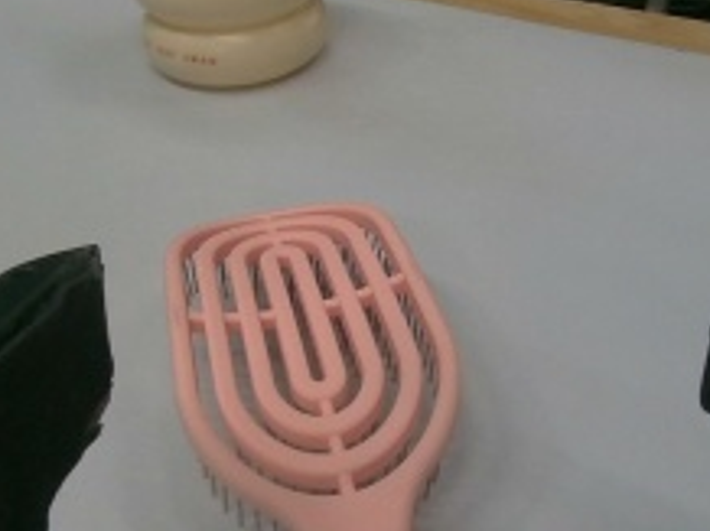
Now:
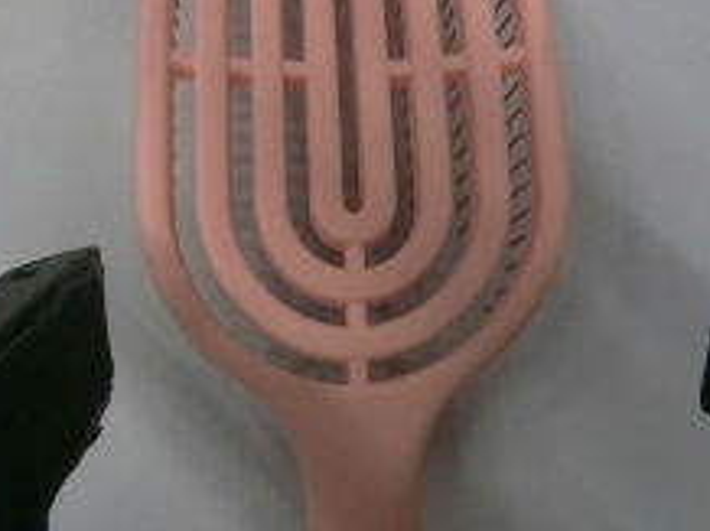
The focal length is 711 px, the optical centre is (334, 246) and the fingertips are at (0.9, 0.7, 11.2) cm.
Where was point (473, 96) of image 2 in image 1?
[380, 306]
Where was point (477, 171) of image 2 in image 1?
[394, 344]
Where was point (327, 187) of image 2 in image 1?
[299, 372]
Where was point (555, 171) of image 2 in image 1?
[443, 335]
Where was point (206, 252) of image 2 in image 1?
[225, 419]
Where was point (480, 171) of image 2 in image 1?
[395, 343]
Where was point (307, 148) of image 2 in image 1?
[282, 352]
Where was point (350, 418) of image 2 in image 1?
[347, 514]
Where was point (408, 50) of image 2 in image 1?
[334, 293]
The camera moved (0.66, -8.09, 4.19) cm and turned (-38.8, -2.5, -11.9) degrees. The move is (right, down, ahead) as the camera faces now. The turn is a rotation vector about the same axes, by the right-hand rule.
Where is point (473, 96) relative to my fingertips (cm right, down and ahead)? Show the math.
Same point in image 1: (380, 306)
Lens distortion: small
Without the rotation = (380, 306) rotated by (38.8, 2.5, 11.9) degrees = (467, -214)
Shift in y = -214 - 96 = -310 px
Pixels from centre = -214 - 246 = -460 px
Depth = (focal length × move down - pixels from centre × move ahead) / shift = (711 × (-8.09) - (-460) × 4.19) / (-310) = (-5751.99 - (-1927.4)) / (-310) = -3824.59 / (-310) = 12.3 cm
Right of the camera = (x - centre x) × depth / focal length = (473 - 334) × 12.3 / 711 = 2.4 cm
Down from the camera = (y - centre y) × depth / focal length = (96 - 246) × 12.3 / 711 = -2.6 cm
Offset = (right, down, depth) - fingertips = (2.4, -2.6, 12.3) - (0.9, 0.7, 11.2) = (1.5, -3.3, 1.1) cm
Would closing now pinch that exact spot? no
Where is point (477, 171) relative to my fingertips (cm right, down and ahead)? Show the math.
Same point in image 1: (394, 344)
Lens distortion: small
Without the rotation = (394, 344) rotated by (38.8, 2.5, 11.9) degrees = (470, -160)
Shift in y = -160 - 171 = -331 px
Pixels from centre = -160 - 246 = -406 px
Depth = (focal length × move down - pixels from centre × move ahead) / shift = (711 × (-8.09) - (-406) × 4.19) / (-331) = (-5751.99 - (-1701.14)) / (-331) = -4050.85 / (-331) = 12.2 cm
Right of the camera = (x - centre x) × depth / focal length = (477 - 334) × 12.2 / 711 = 2.5 cm
Down from the camera = (y - centre y) × depth / focal length = (171 - 246) × 12.2 / 711 = -1.3 cm
Offset = (right, down, depth) - fingertips = (2.5, -1.3, 12.2) - (0.9, 0.7, 11.2) = (1.6, -2.0, 1.0) cm
Would closing now pinch that exact spot? no
